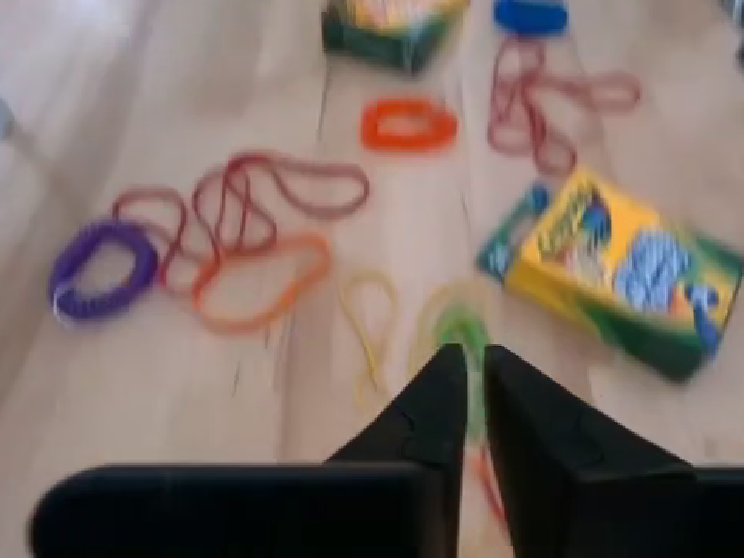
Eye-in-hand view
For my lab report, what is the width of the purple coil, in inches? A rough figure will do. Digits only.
2
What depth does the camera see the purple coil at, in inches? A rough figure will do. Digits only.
9
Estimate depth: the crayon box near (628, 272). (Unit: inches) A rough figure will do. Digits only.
9
